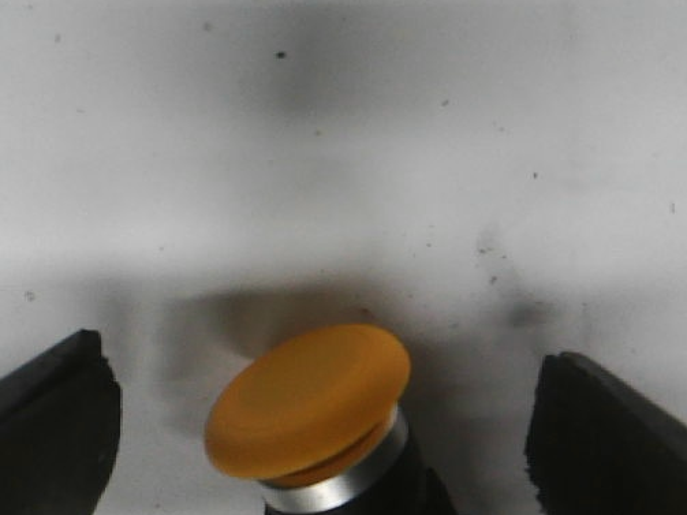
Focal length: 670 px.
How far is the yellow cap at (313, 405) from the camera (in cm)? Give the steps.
True size: about 3.8 cm
Endpoints: (218, 469), (402, 346)
Size in pixels = sqrt((402 - 218)^2 + (469 - 346)^2) = 221 px
Distance from the camera = focal length * true size / size in pixels = 670 * 3.8 / 221 = 11.5 cm
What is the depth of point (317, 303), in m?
0.134
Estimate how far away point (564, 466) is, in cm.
10.4
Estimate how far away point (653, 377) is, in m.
0.144
